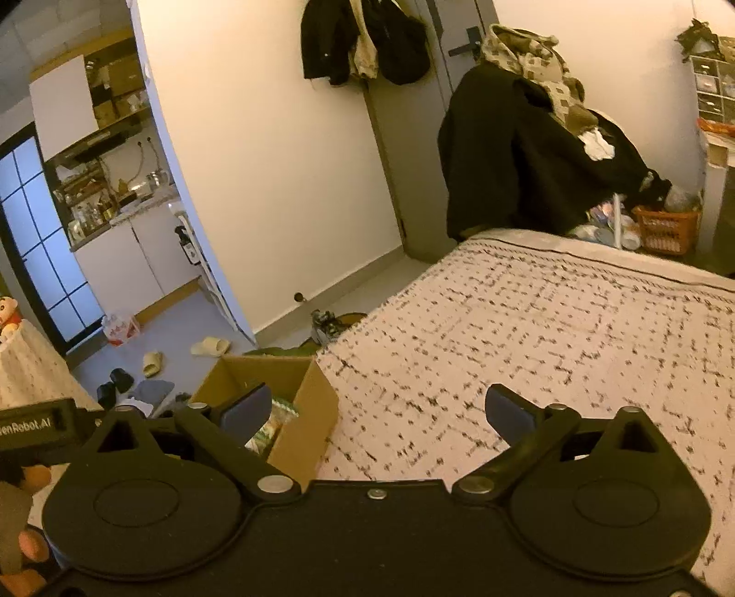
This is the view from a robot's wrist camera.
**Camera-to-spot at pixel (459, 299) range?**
1.8 ft

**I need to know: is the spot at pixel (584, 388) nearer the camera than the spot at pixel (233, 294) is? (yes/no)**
yes

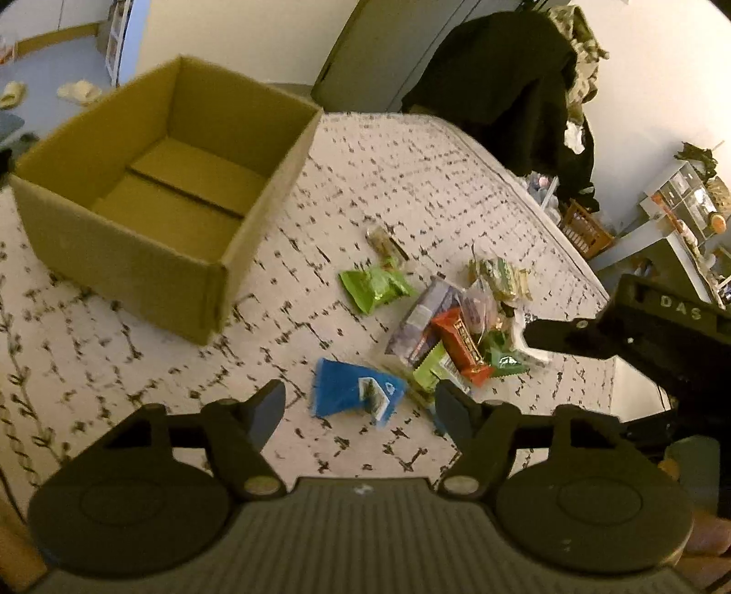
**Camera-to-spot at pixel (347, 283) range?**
1.0 ft

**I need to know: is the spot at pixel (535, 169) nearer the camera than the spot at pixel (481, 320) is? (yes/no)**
no

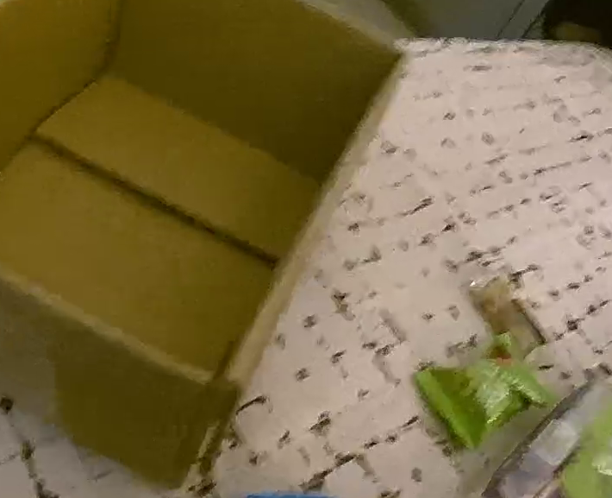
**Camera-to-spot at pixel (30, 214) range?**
0.9 ft

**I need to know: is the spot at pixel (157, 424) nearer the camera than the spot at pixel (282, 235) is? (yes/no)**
yes

